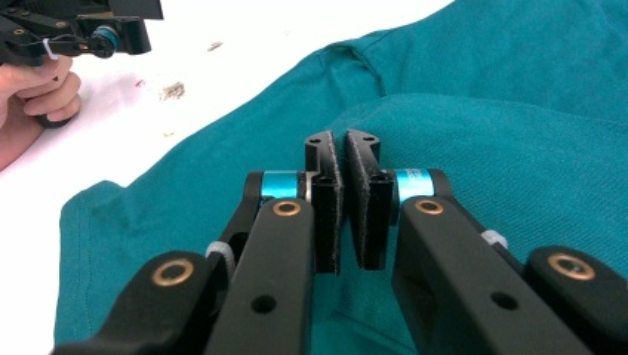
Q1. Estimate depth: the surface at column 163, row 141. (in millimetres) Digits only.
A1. 242

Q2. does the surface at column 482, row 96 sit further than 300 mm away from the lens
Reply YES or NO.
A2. NO

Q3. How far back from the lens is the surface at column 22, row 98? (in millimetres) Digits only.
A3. 268

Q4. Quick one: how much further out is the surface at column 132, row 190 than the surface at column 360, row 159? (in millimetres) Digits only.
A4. 108

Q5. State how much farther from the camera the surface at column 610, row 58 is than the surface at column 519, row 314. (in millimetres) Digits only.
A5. 129

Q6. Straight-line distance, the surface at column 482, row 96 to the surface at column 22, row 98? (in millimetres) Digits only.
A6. 350

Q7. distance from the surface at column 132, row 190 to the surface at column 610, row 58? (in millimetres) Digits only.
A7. 292

